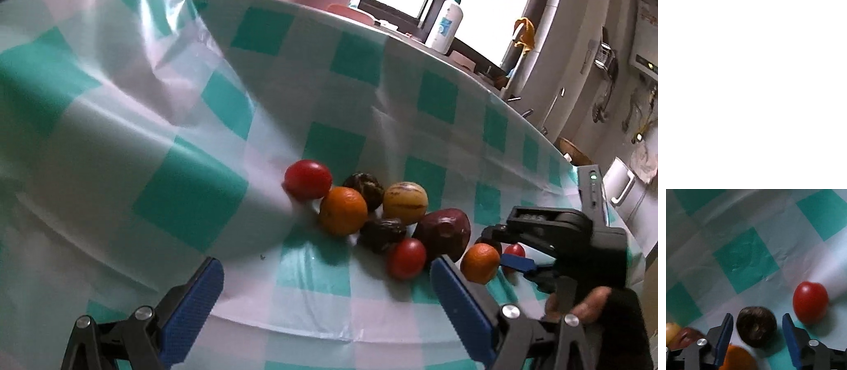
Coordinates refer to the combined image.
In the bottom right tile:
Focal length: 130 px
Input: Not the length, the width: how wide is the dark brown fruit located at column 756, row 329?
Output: 0.039 m
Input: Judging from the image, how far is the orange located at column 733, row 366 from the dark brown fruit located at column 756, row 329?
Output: 0.040 m
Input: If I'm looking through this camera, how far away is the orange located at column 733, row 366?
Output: 0.095 m
